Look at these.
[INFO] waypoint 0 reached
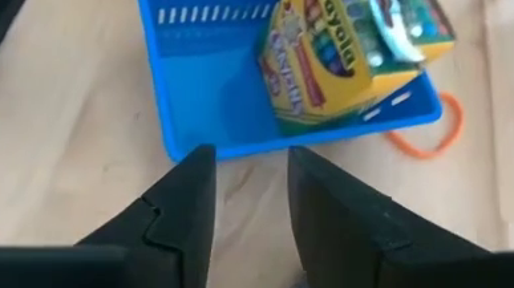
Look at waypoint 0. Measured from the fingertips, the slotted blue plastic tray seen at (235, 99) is 0.162 meters away.
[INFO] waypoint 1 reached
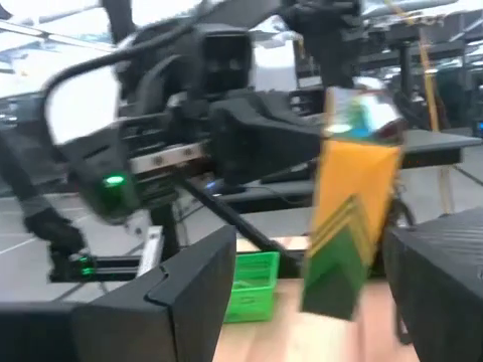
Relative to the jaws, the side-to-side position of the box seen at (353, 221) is 0.018 meters to the right.
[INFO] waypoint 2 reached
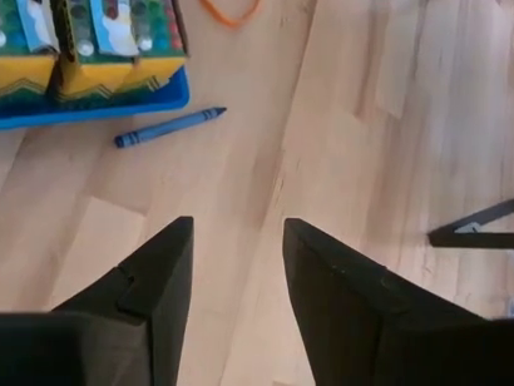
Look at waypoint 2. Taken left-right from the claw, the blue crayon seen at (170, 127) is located 0.038 meters to the left.
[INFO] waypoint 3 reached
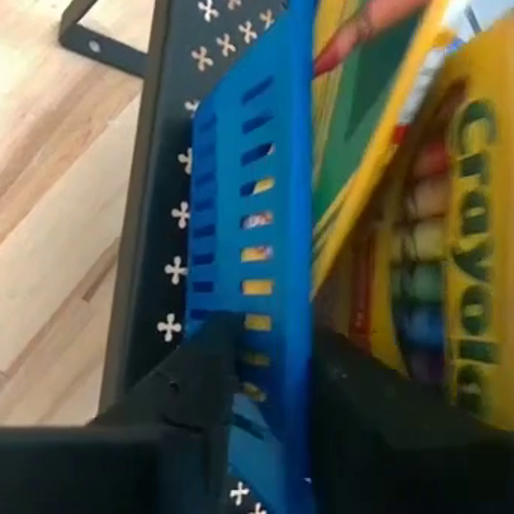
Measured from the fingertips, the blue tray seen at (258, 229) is 0.023 meters away.
